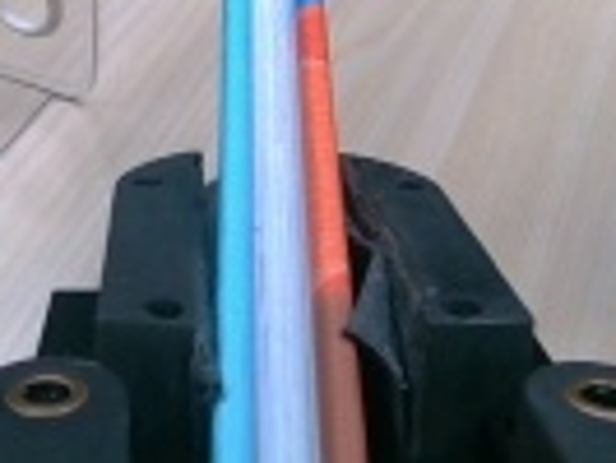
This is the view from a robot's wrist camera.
further back: the spot at pixel 534,16 or the spot at pixel 16,178 ... the spot at pixel 534,16
the spot at pixel 39,182 → the spot at pixel 150,11 length ... 13.2 cm
the spot at pixel 534,16 / the spot at pixel 16,178 distance ... 28.3 cm
depth order the spot at pixel 340,81 vs the spot at pixel 67,219 - farther ... the spot at pixel 340,81
the spot at pixel 572,428 observed depth ... 7.1 cm
camera depth of the spot at pixel 150,11 ... 51.3 cm
the spot at pixel 39,182 distance from viewpoint ... 42.6 cm
